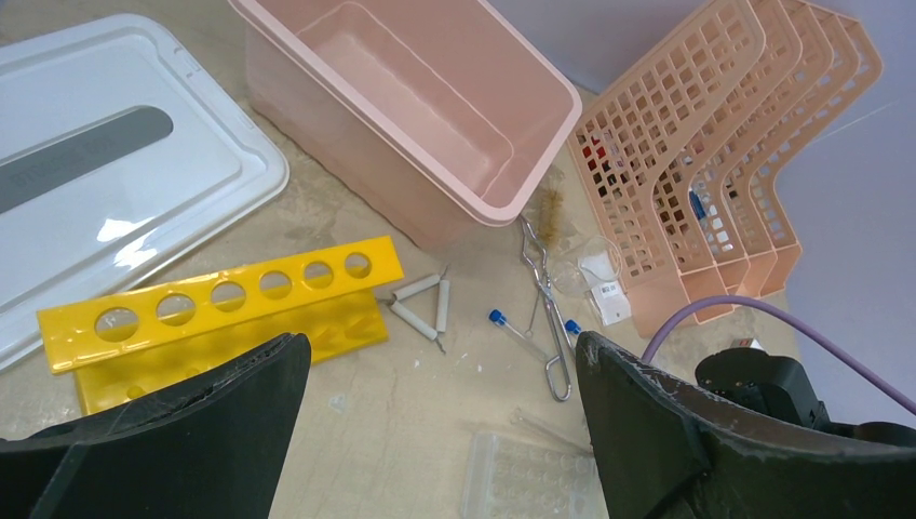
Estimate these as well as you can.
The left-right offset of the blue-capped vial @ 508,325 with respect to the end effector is 6 cm to the right.
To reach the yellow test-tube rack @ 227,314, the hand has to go left.
